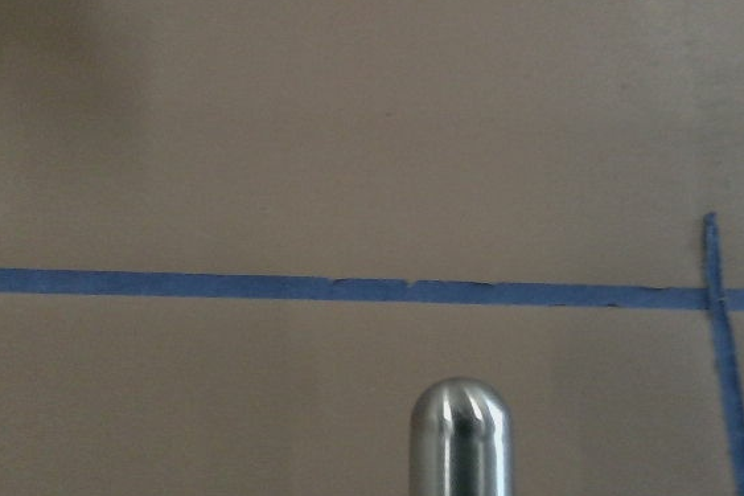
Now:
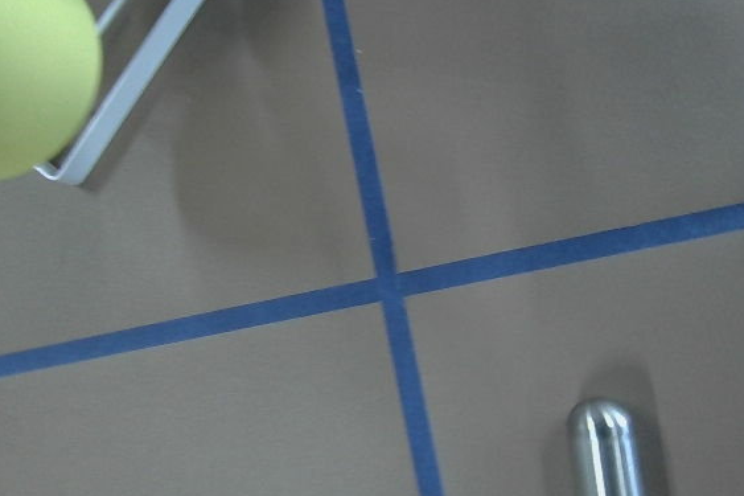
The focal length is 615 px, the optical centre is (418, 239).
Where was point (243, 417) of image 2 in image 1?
out of view
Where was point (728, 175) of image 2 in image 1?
[91, 243]
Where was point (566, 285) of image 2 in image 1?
out of view
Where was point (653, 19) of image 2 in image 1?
[84, 94]
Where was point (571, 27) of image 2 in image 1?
[12, 80]
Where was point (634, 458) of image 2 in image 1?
out of view
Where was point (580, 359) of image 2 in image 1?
out of view
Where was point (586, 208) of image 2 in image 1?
out of view
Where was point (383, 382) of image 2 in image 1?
out of view
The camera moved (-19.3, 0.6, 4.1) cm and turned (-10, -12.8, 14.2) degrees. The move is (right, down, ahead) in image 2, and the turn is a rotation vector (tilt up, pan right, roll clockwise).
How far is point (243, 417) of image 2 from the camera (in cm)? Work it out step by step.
In image 1: out of view, so can't triangulate
Depth ~ 25.9 cm
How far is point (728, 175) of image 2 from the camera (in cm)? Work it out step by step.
In image 1: (91, 243)
Lens distortion: small
Without the rotation = (91, 243) rotated by (10, 12.8, -14.2) degrees = (246, 198)
Shift in x = 246 - 728 = -482 px
Pixels from centre = 246 - 418 = -172 px
Depth = (focal length * move right - pixels from centre * move ahead) / shift = (615 * (-19.3) - (-172) * 4.1) / (-482) = (-11869.5 - (-705.2)) / (-482) = -11164.3 / (-482) = 23.2 cm
